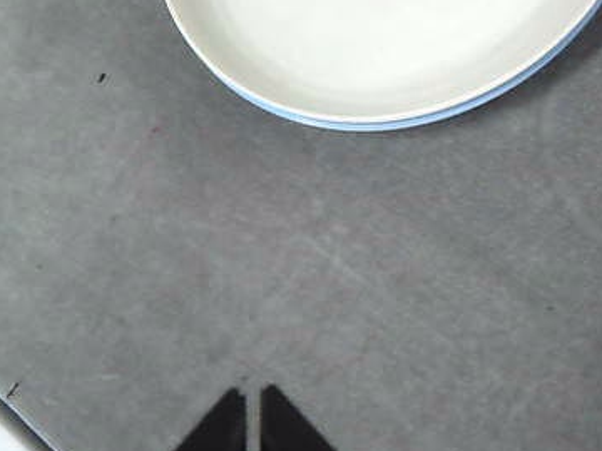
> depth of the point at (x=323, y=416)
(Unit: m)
Roughly 0.312 m from the viewpoint.
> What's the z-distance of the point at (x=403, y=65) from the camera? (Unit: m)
Roughly 0.328 m from the viewpoint.
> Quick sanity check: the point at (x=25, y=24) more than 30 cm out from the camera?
yes
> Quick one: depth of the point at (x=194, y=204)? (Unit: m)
It's roughly 0.347 m from the lens.
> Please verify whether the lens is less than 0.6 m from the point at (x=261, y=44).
yes
